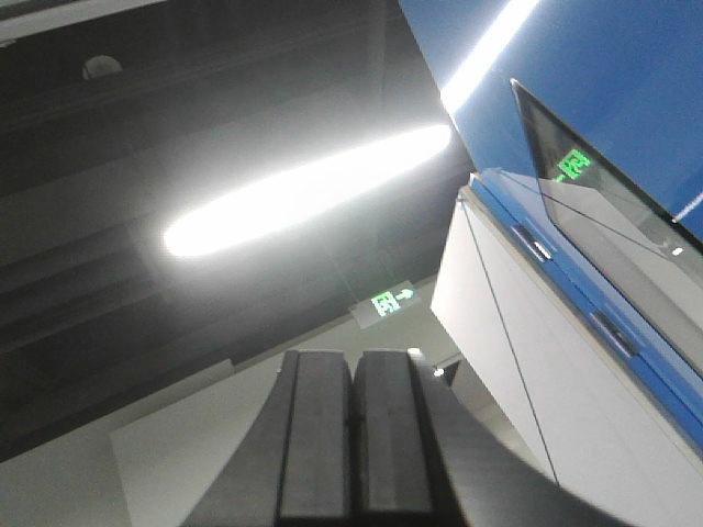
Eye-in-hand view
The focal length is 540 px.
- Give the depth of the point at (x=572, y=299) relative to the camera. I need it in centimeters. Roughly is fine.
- about 116 centimeters
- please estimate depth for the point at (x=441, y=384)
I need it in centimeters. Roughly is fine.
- about 11 centimeters
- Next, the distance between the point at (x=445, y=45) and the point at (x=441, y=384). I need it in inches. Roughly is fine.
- about 46 inches
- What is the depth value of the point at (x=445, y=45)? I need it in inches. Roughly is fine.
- about 46 inches
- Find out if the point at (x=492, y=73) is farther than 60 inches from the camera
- no
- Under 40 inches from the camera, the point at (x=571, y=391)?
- no
